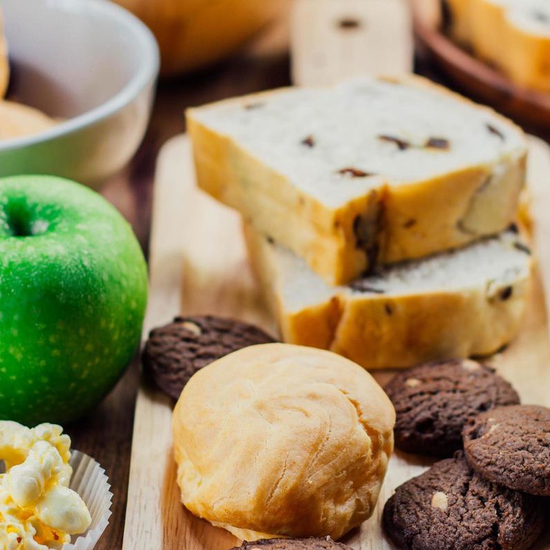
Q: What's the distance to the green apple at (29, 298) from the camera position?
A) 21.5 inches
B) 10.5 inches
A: A
